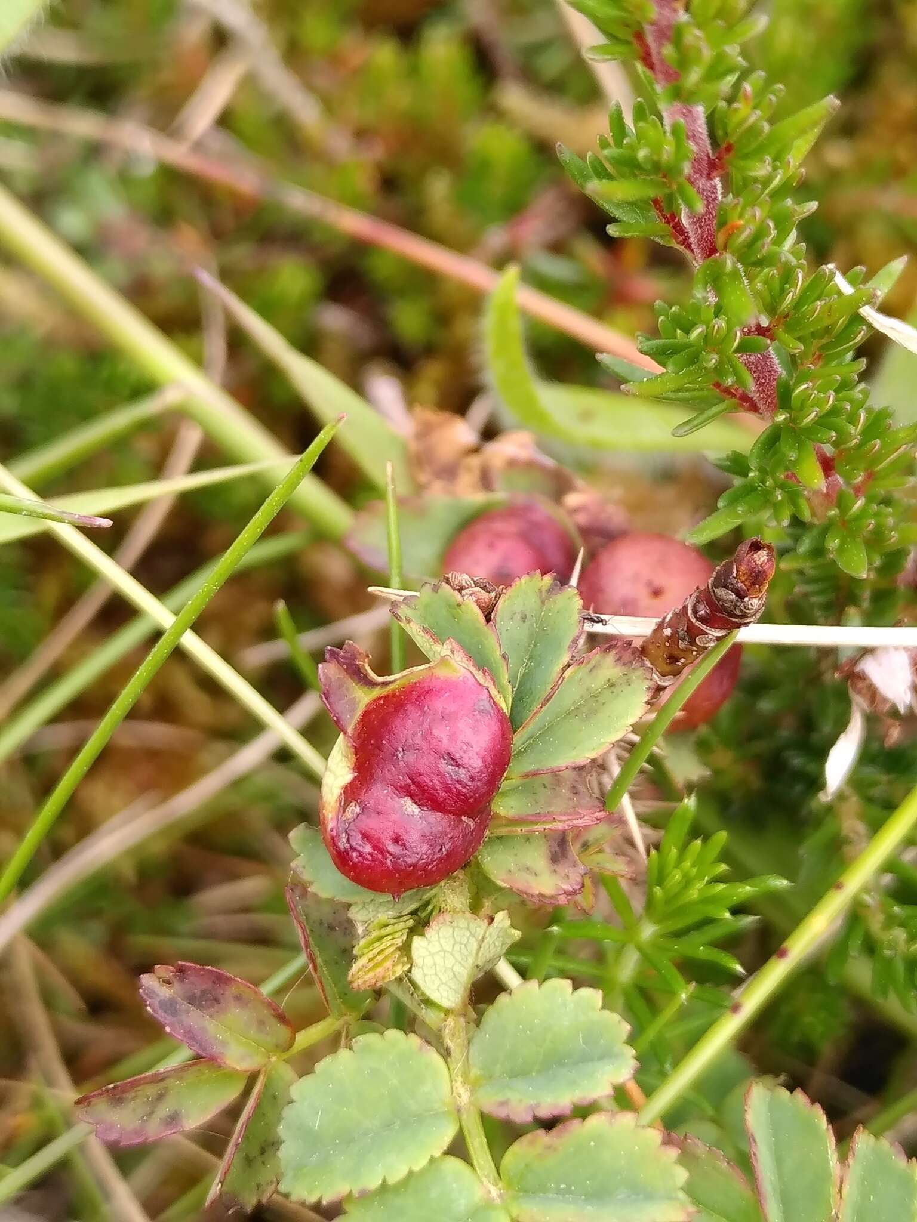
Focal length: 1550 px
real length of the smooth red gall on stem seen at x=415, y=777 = 0.4 inches
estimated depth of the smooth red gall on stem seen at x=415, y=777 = 2.6 inches
